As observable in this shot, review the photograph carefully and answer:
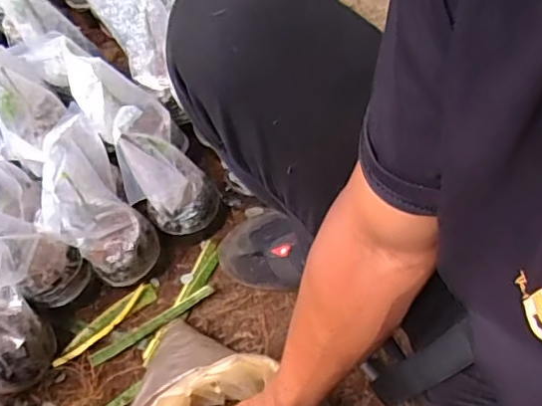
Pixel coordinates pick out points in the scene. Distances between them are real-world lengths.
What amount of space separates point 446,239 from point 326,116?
0.11 meters

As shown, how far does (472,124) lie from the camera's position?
0.845 feet

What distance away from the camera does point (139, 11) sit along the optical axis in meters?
0.71

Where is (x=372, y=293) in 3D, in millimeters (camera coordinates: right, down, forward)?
(71, 64, 396)

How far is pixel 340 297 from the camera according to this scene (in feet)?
1.34

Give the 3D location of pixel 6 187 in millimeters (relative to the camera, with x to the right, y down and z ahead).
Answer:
(-321, -19, 684)

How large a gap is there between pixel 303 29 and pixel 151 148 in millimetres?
299

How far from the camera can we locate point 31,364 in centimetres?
66.9

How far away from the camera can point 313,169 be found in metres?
0.39

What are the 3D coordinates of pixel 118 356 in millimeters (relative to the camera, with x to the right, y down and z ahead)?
(-194, 195, 714)

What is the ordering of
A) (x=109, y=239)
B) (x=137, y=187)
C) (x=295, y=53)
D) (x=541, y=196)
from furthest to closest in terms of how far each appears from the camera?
(x=109, y=239)
(x=137, y=187)
(x=295, y=53)
(x=541, y=196)

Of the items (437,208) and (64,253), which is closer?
(437,208)

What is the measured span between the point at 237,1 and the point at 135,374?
20.58 inches

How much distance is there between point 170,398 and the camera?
57.4 cm

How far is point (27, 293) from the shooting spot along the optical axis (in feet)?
2.22

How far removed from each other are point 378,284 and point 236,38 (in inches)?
7.48

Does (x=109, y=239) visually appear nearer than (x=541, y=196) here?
No

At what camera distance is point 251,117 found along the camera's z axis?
0.36 meters

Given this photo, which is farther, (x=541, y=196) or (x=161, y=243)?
(x=161, y=243)

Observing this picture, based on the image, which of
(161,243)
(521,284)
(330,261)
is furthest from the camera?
(161,243)

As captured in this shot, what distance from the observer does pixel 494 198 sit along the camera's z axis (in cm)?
27.7

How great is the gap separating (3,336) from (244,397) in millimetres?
287

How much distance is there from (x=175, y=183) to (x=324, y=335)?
27.4cm
